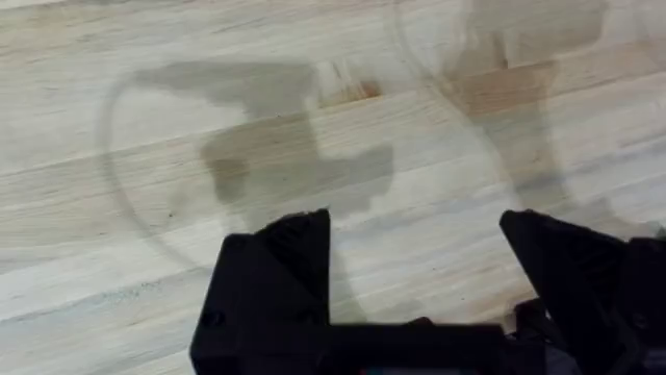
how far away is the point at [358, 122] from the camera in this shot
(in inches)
That's 16.8 inches.
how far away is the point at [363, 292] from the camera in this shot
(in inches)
That's 18.5 inches.
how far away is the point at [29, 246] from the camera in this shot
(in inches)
That's 14.6 inches.
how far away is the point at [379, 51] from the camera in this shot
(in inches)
That's 16.4 inches.
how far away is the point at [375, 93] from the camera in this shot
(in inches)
That's 16.7 inches.
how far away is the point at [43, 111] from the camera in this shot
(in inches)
That's 13.8 inches.
